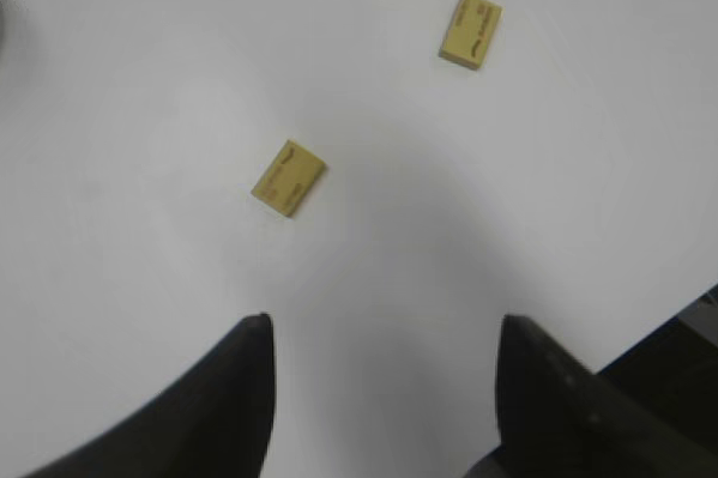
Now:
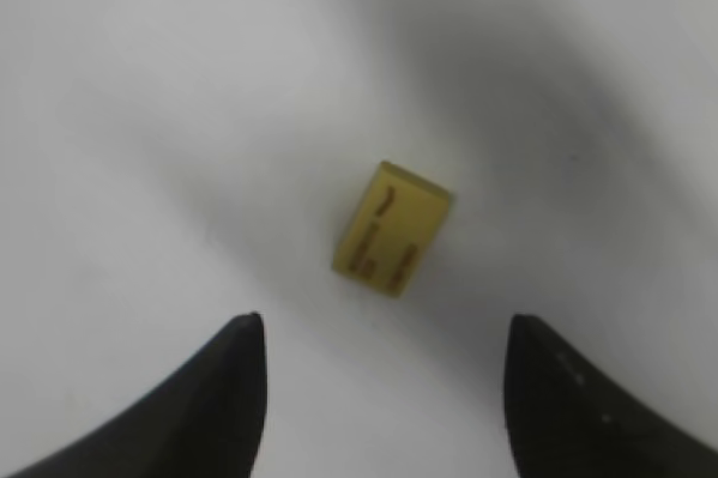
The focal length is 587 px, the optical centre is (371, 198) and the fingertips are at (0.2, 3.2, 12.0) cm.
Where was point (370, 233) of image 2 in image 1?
[276, 173]
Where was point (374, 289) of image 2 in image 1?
[275, 209]
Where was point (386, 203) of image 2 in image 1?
[288, 157]
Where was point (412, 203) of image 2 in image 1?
[303, 159]
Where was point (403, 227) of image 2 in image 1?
[295, 172]
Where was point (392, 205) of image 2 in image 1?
[291, 159]
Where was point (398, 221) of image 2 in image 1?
[293, 168]
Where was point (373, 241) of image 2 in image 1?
[277, 178]
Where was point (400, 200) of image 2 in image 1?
[296, 157]
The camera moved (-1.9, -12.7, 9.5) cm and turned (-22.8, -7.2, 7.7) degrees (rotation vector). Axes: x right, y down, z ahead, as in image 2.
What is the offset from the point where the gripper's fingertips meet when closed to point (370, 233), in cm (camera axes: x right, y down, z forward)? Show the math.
Match in image 1: (276, 173)
Lens distortion: small
With the camera's turn undone = (276, 173) rotated by (22.8, 7.2, -7.7) degrees = (326, -66)
Parallax in y = -66 - 233 = -299 px
Pixels from centre = -66 - 198 = -264 px
Depth = (focal length · move down - pixels from centre · move ahead) / parallax = (587 · (-12.7) - (-264) · 9.5) / (-299) = (-7454.9 - (-2508)) / (-299) = -4946.9 / (-299) = 16.5 cm
Right of the camera = (x - centre x) · depth / focal length = (370 - 371) · 16.5 / 587 = 0.0 cm
Down from the camera = (y - centre y) · depth / focal length = (233 - 198) · 16.5 / 587 = 1.0 cm
From the fingertips = (right, down, depth) - fingertips = (0.0, 1.0, 16.5) - (0.2, 3.2, 12.0) = (-0.2, -2.2, 4.5) cm
Would closing now pinch that exact spot? no
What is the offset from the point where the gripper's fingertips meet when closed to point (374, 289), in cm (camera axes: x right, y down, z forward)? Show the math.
Match in image 1: (275, 209)
Lens distortion: small
With the camera's turn undone = (275, 209) rotated by (22.8, 7.2, -7.7) degrees = (332, -25)
Parallax in y = -25 - 289 = -314 px
Pixels from centre = -25 - 198 = -223 px
Depth = (focal length · move down - pixels from centre · move ahead) / parallax = (587 · (-12.7) - (-223) · 9.5) / (-314) = (-7454.9 - (-2118.5)) / (-314) = -5336.4 / (-314) = 17.0 cm
Right of the camera = (x - centre x) · depth / focal length = (374 - 371) · 17.0 / 587 = 0.1 cm
Down from the camera = (y - centre y) · depth / focal length = (289 - 198) · 17.0 / 587 = 2.6 cm
From the fingertips = (right, down, depth) - fingertips = (0.1, 2.6, 17.0) - (0.2, 3.2, 12.0) = (-0.1, -0.6, 5.0) cm
Would closing now pinch that exact spot? no
